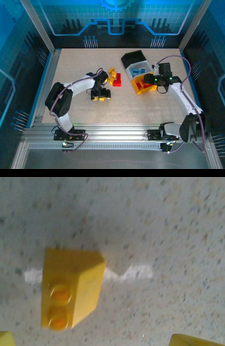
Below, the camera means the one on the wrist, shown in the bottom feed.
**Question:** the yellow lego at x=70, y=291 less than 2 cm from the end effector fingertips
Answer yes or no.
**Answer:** no

